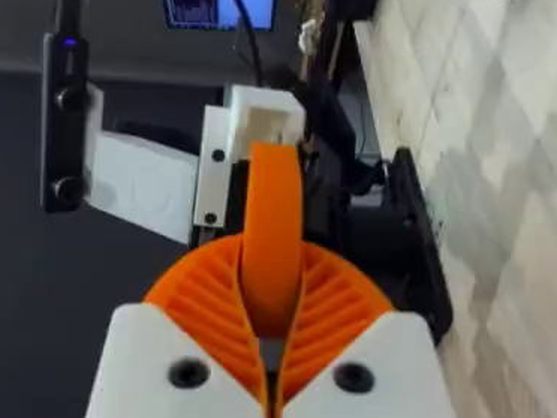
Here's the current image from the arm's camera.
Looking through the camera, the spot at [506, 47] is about 0.378 metres away.
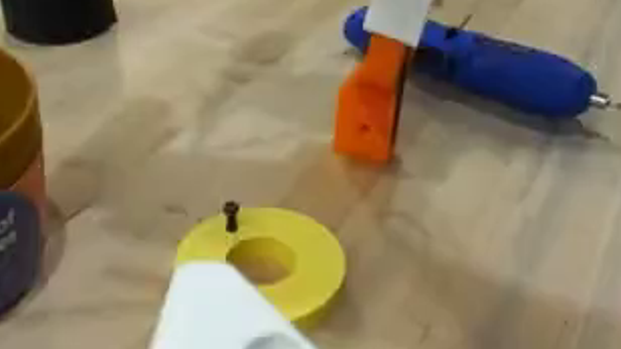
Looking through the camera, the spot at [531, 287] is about 0.403 metres away.
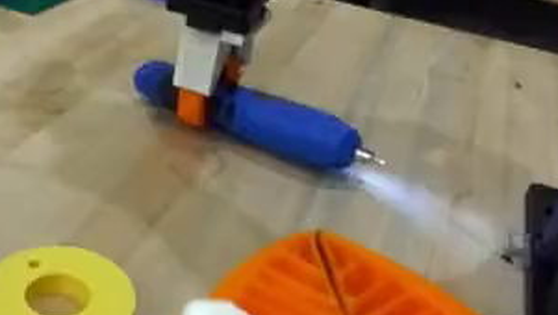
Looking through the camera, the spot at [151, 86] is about 0.600 metres away.
